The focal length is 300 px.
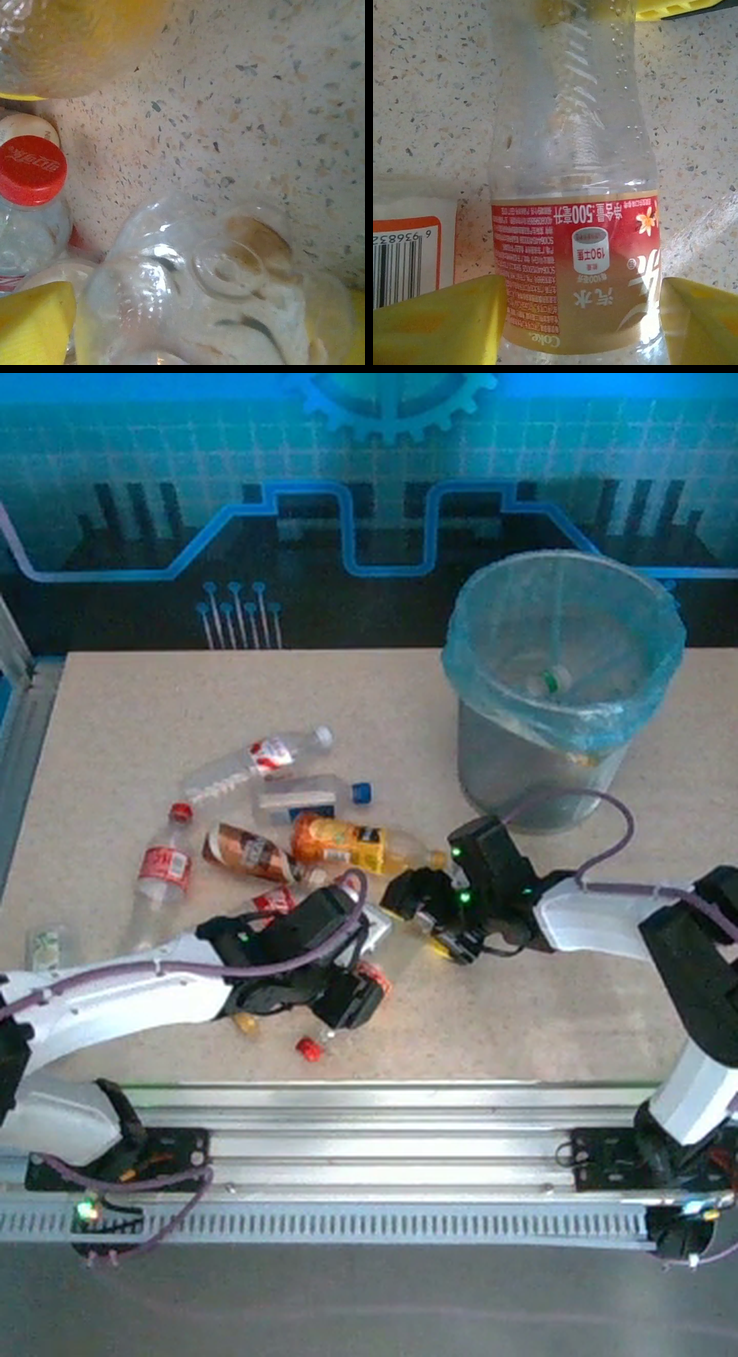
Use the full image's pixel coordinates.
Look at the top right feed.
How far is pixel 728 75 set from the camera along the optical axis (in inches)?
5.89

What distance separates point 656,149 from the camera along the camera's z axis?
14.8cm

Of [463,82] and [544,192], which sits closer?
[544,192]

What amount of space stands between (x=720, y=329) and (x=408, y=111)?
0.491 feet

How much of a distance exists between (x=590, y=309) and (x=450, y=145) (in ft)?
0.33

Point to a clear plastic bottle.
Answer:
[575, 252]

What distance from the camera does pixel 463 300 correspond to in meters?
0.07

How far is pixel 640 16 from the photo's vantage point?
0.475ft

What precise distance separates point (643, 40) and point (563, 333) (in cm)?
13.8

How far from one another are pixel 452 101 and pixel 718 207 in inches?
5.57

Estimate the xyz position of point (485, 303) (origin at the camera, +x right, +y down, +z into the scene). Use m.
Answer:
(-0.018, 0.030, 0.077)

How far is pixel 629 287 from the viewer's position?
9.2cm

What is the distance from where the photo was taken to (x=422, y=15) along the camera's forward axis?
148 mm

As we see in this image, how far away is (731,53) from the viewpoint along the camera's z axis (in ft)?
0.49

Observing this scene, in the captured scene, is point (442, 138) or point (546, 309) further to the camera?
point (442, 138)

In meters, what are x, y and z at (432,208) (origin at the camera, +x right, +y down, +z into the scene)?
(-0.039, 0.008, 0.099)

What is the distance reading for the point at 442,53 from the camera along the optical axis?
0.484 feet

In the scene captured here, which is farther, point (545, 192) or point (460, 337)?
point (545, 192)
